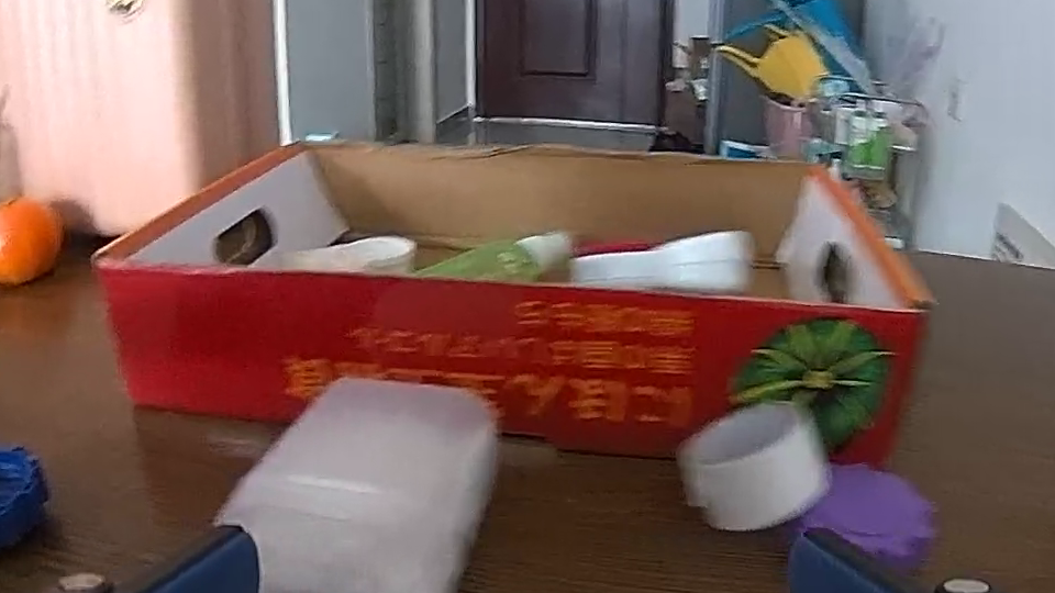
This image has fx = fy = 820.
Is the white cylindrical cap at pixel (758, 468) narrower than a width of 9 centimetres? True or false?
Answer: True.
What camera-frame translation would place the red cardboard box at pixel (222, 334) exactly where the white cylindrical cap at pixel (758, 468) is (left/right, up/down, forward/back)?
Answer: 19.4 centimetres to the right; 4.3 centimetres down; 6.3 centimetres back.
